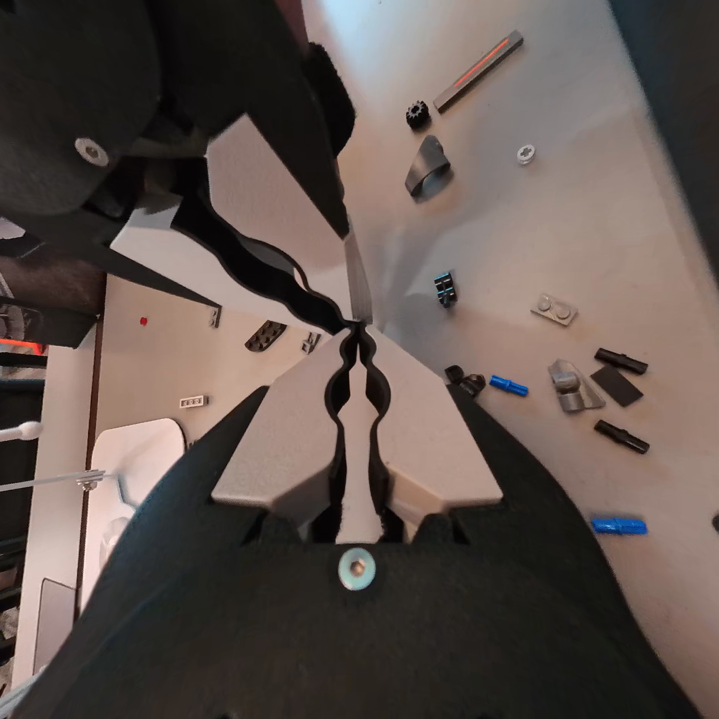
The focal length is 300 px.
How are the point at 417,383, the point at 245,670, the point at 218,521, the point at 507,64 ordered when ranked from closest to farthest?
the point at 245,670 → the point at 218,521 → the point at 417,383 → the point at 507,64

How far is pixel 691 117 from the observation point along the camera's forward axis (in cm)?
11.1

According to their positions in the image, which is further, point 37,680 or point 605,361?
point 605,361

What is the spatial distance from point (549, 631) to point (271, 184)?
105 mm

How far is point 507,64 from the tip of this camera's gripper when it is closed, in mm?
162

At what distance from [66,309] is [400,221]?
0.401 m

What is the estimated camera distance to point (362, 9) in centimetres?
21.9

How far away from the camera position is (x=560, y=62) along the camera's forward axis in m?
0.147

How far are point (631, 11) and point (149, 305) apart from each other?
0.397m

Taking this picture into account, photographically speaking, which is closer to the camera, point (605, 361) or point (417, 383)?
point (417, 383)

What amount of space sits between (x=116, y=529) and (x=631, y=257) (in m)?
0.409

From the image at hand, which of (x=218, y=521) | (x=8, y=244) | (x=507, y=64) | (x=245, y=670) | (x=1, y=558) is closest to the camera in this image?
(x=245, y=670)

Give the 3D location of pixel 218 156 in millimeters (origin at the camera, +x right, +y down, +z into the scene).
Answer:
(-34, -49, 73)

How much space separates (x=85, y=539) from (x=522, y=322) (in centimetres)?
45.8

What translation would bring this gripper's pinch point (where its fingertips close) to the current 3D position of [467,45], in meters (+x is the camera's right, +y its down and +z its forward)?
(0.062, -0.165, 0.022)

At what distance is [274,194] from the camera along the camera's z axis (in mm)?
82

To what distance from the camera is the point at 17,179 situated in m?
0.071

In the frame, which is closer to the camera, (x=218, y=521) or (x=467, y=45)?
(x=218, y=521)

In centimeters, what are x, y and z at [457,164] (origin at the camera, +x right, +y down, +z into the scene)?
(5.4, -10.8, 16.7)

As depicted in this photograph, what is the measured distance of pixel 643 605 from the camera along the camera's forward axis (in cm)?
10.9

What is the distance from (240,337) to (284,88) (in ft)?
0.646

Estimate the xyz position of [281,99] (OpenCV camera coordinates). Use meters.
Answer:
(-0.017, -0.055, 0.064)

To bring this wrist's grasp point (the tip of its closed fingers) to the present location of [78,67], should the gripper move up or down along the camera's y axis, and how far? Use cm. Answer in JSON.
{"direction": "up", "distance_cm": 3.7}

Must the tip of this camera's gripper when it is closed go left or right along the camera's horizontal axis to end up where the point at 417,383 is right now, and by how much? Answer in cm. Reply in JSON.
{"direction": "right", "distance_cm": 1.8}

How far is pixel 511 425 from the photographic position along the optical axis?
0.138 m

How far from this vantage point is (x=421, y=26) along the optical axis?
191mm

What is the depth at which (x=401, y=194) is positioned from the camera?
0.600 ft
